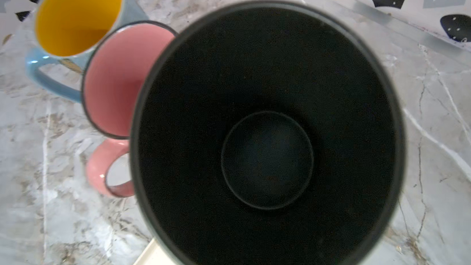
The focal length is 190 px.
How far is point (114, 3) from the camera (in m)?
0.18
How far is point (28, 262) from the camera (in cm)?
25.0
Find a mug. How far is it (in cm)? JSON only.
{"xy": [124, 56], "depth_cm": 16.1}
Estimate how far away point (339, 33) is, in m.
0.06
